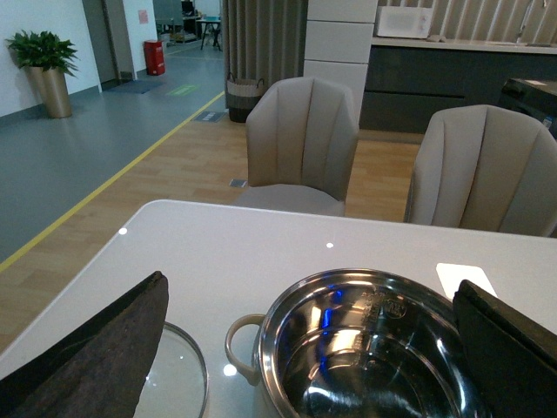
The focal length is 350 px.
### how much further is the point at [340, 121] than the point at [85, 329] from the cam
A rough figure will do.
Subtracting the depth of the point at [85, 329] from that of the point at [340, 121] gives 125 centimeters.

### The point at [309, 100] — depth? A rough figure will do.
The point at [309, 100] sits 137 centimeters from the camera.

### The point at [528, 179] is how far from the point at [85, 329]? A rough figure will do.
The 3D distance between the point at [85, 329] and the point at [528, 179] comes to 130 centimeters.

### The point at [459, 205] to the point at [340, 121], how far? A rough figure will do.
The point at [459, 205] and the point at [340, 121] are 52 centimeters apart.

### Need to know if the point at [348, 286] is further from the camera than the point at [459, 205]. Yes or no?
no

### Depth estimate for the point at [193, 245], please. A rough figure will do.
The range from the camera to the point at [193, 245] is 71 centimeters.

